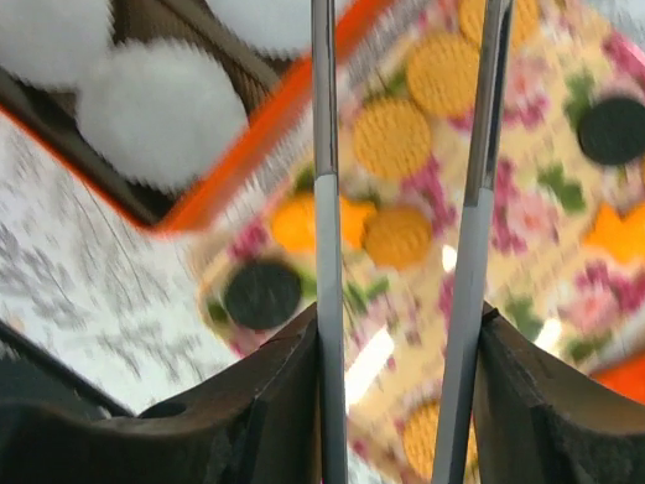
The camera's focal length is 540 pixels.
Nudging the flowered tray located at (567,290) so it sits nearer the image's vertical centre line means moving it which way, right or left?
left
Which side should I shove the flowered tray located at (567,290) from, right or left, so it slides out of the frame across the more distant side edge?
right
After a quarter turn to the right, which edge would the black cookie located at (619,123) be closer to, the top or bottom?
bottom
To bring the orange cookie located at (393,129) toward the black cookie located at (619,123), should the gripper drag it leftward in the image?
no
